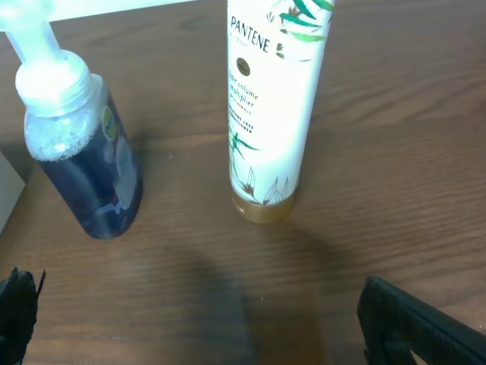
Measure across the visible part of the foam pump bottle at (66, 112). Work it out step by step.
Physical size ≈ 5.7 cm
Endpoints: (24, 128), (111, 96)
Apparent size = sqrt((111 - 24)^2 + (128 - 96)^2) = 93 px
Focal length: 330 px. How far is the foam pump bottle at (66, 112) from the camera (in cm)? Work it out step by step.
Depth = focal length * physical size / apparent size = 330 * 5.7 / 93 = 20.2 cm
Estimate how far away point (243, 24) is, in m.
0.146
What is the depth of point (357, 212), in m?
0.247
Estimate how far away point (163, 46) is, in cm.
44.8
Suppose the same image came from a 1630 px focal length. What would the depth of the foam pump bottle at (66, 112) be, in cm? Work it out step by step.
Depth = focal length * physical size / apparent size = 1630 * 5.7 / 93 = 99.9 cm
